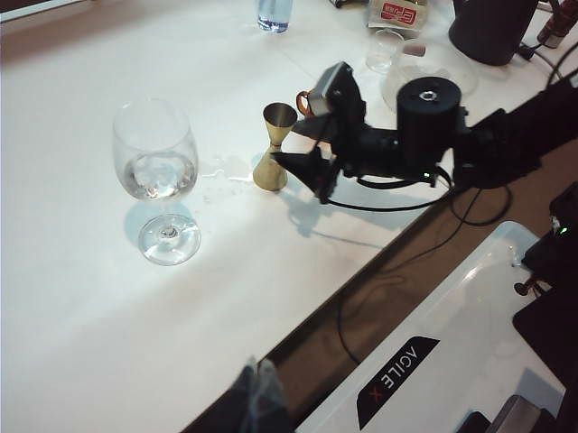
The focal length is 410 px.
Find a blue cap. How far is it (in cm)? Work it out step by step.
Position in the image: (273, 13)
Opposite edges: (256, 16), (290, 16)
Size in the image = 290 − 256 = 34 px
Actual size ≈ 6.4 cm
Distance = focal length × actual size ÷ size in the image = 410 × 6.4 ÷ 34 = 77.2 cm
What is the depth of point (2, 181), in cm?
53.1
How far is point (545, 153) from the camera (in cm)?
40.6
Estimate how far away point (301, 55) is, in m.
0.780
